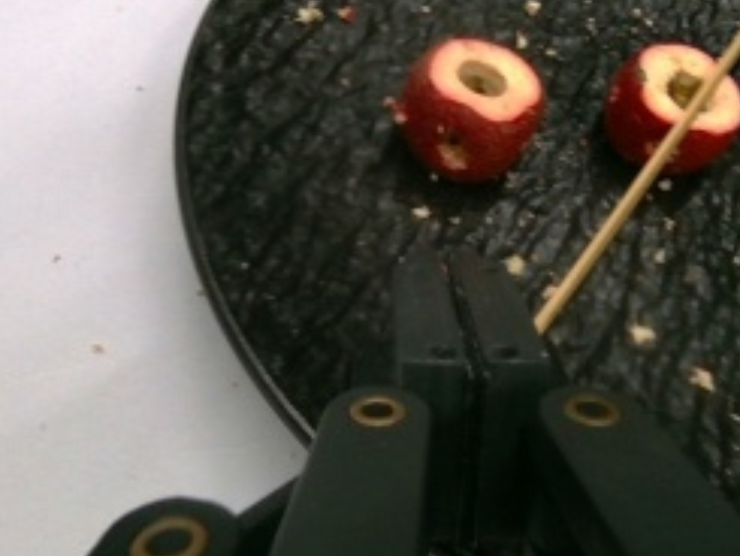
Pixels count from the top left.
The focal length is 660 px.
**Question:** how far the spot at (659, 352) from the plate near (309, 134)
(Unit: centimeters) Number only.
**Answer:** 8.6

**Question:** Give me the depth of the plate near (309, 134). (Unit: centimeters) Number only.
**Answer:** 14.2

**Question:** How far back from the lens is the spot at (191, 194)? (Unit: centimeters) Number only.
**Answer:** 12.3

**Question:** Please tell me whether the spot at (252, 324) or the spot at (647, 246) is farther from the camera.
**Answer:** spot at (647, 246)

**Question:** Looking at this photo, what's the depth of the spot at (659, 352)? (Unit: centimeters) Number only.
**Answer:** 13.3

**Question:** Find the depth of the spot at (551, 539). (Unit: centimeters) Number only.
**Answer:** 7.2

